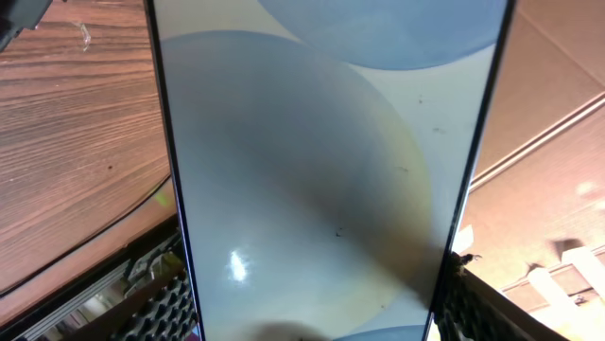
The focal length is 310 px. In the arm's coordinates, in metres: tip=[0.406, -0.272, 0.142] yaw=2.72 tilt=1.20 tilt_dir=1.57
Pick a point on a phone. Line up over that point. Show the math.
Phone: at (326, 93)
Spot straight below the gripper: (300, 279)
Gap right in the image ≈ 0.039 m
Gap up in the image ≈ 0.032 m
Image right, in the arm's axes = (cos(yaw), sin(yaw)) = (cos(2.72), sin(2.72)) = (-0.912, 0.409)
Image up, in the arm's axes = (-sin(yaw), cos(yaw)) = (-0.409, -0.912)
Move = gap right × image right + gap up × image up = 0.039 × (-0.912, 0.409) + 0.032 × (-0.409, -0.912) = (-0.049, -0.013) m
Target = tip + move = (0.406, -0.272) + (-0.049, -0.013) = (0.357, -0.285) m
Length of the move = √((-0.049)² + (-0.013)²) = 0.051 m
Already lined up (within 0.02 m)? 0.051 ≥ 0.02, so no
